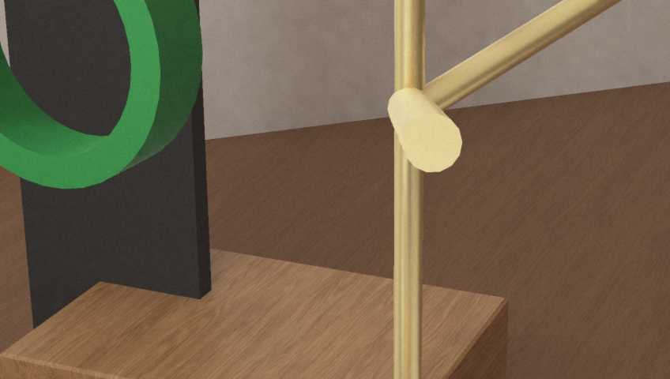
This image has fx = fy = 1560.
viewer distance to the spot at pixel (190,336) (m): 1.9
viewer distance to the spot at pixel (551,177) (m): 3.2
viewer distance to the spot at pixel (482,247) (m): 2.8
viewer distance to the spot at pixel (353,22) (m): 3.4
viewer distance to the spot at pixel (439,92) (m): 0.4
